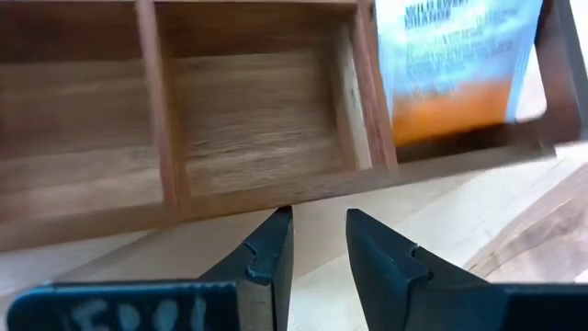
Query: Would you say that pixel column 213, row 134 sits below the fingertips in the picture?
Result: no
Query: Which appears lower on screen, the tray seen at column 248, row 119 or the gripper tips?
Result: the gripper tips
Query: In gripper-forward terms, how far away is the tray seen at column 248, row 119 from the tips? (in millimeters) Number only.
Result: 39
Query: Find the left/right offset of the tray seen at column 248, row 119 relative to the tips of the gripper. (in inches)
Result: 1.3 left
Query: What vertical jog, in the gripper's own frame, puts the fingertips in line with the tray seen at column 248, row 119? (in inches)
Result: 1.2 up
